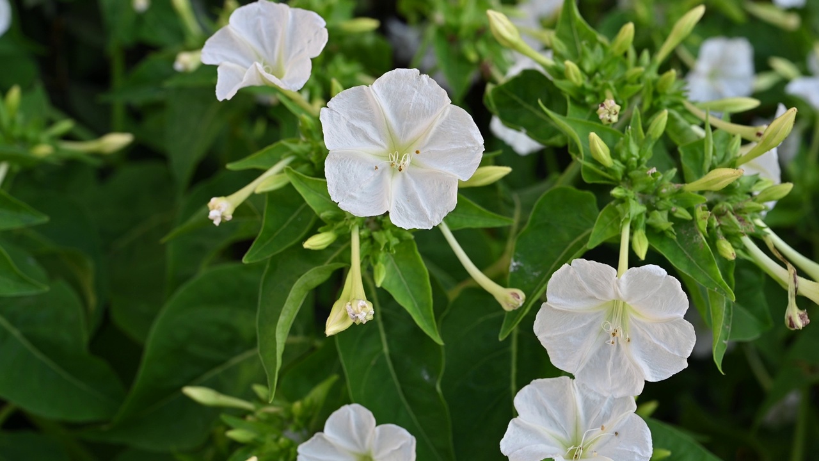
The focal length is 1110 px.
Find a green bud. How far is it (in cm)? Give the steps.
Pixel: (714, 180)
Edges: (683, 189), (743, 171)
Span in pixels = √((743 − 683)² + (189 − 171)²) = 63 px
Real span ≈ 1.0 cm
Depth = focal length × real span / span in pixels = 1110 × 1.0 / 63 = 17.6 cm
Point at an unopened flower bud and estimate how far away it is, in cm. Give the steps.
Pixel: (215, 397)
Edges: (182, 390), (254, 408)
Span in pixels = √((254 − 182)² + (408 − 390)²) = 74 px
Real span ≈ 1.5 cm
Depth = focal length × real span / span in pixels = 1110 × 1.5 / 74 = 22.5 cm
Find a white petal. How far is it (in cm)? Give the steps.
Pixel: (409, 104)
Edges: (404, 69), (409, 149)
Span in pixels = √((409 − 404)² + (149 − 69)²) = 80 px
Real span ≈ 1.3 cm
Depth = focal length × real span / span in pixels = 1110 × 1.3 / 80 = 18.0 cm
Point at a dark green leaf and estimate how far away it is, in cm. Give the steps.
Pixel: (550, 250)
Edges: (500, 336), (578, 190)
Span in pixels = √((578 − 500)² + (336 − 190)²) = 166 px
Real span ≈ 2.9 cm
Depth = focal length × real span / span in pixels = 1110 × 2.9 / 166 = 19.4 cm
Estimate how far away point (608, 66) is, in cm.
21.2
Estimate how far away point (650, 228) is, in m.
0.194
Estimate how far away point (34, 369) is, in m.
0.236
